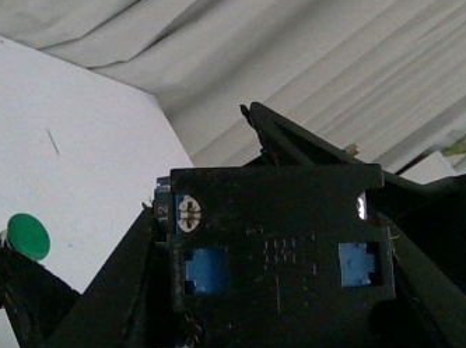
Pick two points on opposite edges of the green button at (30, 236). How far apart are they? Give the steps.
True size ~ 3.5 cm
Opposite edges: (8, 225), (49, 246)
Size in pixels = sqrt((49 - 8)**2 + (246 - 225)**2) = 46 px
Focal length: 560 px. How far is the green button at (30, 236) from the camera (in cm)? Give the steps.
Depth = focal length * true size / size in pixels = 560 * 3.5 / 46 = 42.6 cm
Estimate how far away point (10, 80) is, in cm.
67.2
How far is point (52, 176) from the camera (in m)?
0.62
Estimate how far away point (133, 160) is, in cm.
82.4
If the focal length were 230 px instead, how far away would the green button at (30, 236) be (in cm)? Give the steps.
Depth = focal length * true size / size in pixels = 230 * 3.5 / 46 = 17.5 cm
